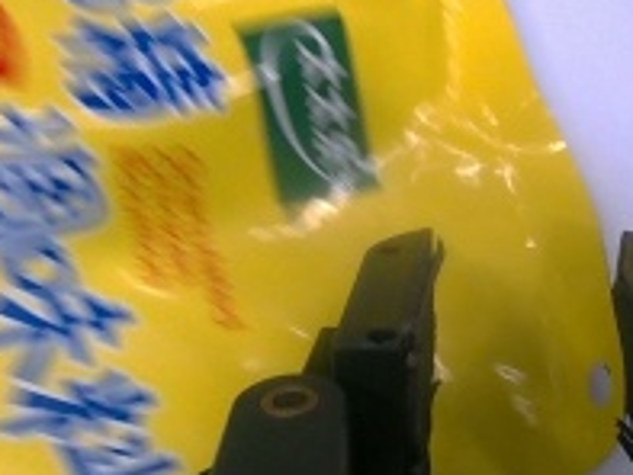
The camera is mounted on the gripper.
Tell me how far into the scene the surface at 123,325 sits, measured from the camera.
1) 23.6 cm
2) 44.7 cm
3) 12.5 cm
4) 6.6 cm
3
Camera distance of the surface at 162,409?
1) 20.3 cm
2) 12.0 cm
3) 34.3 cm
2
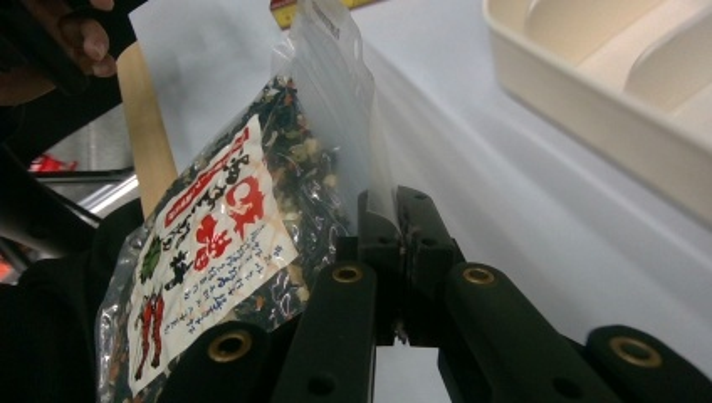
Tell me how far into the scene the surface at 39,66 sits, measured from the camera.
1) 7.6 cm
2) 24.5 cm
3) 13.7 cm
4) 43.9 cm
2
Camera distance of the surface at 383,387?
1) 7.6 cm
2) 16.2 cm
2
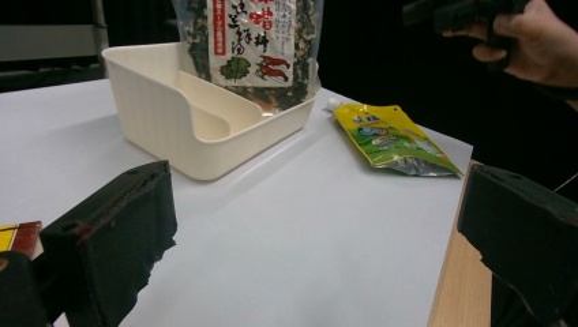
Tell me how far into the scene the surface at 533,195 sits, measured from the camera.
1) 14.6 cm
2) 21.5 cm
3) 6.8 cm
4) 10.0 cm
3
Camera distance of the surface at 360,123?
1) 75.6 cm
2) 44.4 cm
2
